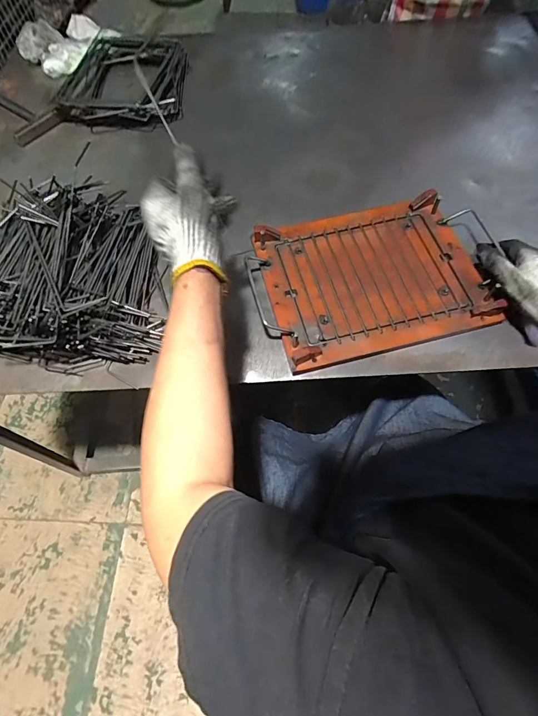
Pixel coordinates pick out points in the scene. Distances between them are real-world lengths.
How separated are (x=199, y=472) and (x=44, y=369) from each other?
0.38 meters

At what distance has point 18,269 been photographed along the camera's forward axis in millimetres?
523

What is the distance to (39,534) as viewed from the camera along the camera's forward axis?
108.6cm

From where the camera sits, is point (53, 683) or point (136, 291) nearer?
point (136, 291)

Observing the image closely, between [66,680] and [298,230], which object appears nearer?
[298,230]

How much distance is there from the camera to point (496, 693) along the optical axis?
108mm

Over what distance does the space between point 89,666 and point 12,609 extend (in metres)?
0.26

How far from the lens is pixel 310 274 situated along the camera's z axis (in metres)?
0.57

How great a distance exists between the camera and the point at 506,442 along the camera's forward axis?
278 millimetres

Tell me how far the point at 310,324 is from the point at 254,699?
0.43 m

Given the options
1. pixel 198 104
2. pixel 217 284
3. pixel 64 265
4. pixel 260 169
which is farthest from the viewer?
pixel 198 104

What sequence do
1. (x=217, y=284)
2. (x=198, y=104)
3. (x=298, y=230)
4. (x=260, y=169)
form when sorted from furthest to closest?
(x=198, y=104)
(x=260, y=169)
(x=298, y=230)
(x=217, y=284)

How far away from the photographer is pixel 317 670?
12.9cm

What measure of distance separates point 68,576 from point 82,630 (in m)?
0.14

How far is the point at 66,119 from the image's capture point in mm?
814

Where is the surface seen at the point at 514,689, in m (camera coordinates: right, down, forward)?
(0.069, 0.094, 0.109)

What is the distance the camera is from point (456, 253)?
1.913 ft

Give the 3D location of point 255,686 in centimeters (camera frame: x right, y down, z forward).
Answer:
(-0.5, 12.2, 14.3)

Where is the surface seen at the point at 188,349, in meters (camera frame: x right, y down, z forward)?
(-0.065, -0.007, 0.313)

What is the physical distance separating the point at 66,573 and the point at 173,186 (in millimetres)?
1104

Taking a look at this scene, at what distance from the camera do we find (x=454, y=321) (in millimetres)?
534

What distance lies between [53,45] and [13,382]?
2.901 feet
